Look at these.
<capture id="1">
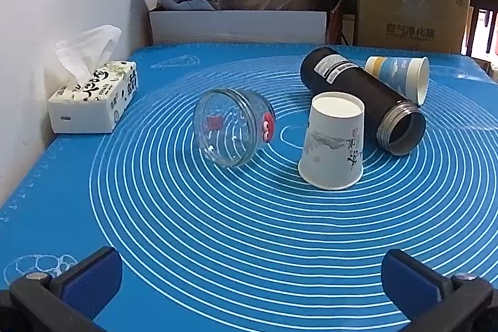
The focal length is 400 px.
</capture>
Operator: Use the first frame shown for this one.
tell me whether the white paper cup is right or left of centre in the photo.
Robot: Right
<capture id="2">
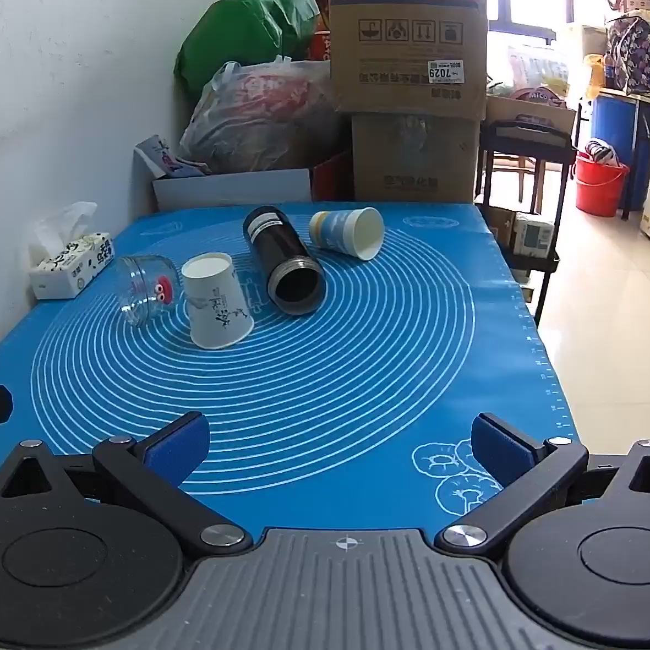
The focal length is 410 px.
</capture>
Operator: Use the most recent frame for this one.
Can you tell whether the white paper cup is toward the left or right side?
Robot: Left
